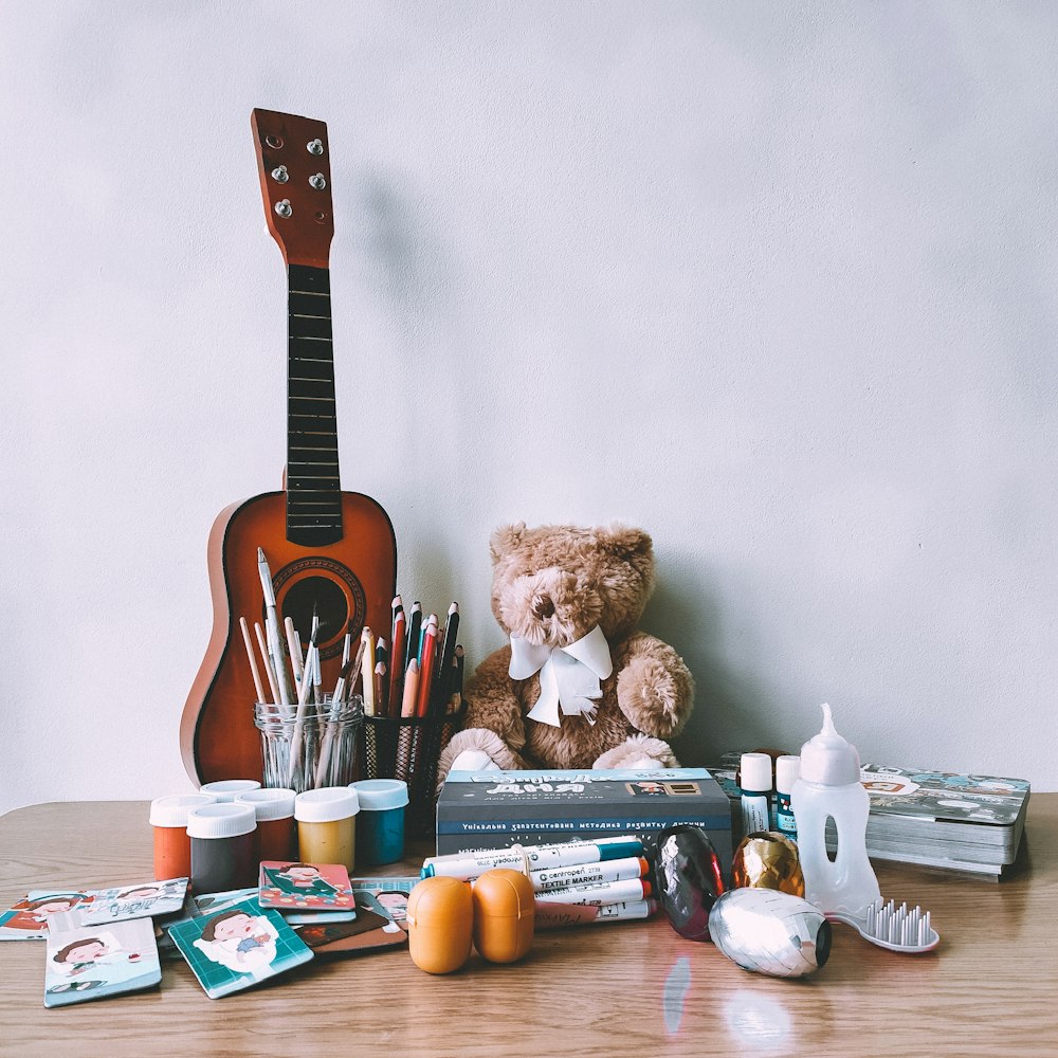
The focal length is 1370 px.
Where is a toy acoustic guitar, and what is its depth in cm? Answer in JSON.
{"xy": [312, 496], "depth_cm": 108.9}
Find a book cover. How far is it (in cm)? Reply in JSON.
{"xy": [577, 806], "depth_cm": 91.2}
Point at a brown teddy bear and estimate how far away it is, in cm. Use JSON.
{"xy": [571, 658], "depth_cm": 109.8}
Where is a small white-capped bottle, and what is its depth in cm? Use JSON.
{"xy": [847, 817], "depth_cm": 87.9}
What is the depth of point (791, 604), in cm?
117.9
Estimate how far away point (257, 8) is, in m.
1.177
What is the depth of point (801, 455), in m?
1.178
